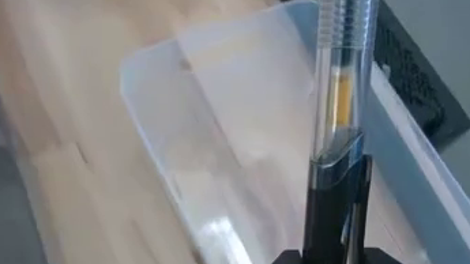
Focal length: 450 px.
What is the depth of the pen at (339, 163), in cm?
9.6
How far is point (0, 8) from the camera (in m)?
0.321
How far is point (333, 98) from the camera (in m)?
0.090
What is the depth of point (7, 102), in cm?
29.9
